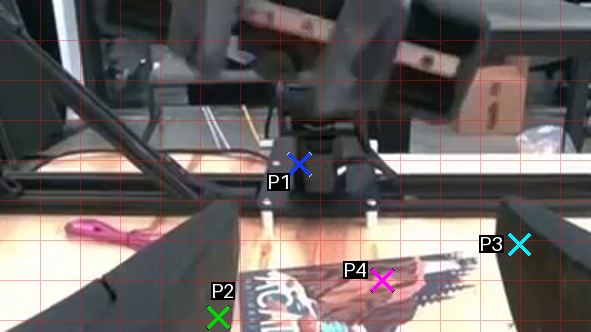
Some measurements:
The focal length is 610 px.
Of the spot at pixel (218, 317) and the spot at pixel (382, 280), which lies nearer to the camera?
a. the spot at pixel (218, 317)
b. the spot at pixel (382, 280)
a. the spot at pixel (218, 317)
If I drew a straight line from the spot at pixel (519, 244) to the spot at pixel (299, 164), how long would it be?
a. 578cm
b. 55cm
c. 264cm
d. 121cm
b. 55cm
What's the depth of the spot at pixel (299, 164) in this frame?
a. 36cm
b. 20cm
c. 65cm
c. 65cm
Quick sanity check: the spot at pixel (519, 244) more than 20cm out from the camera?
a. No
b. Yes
a. No
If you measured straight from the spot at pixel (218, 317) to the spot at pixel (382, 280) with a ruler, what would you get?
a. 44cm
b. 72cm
a. 44cm
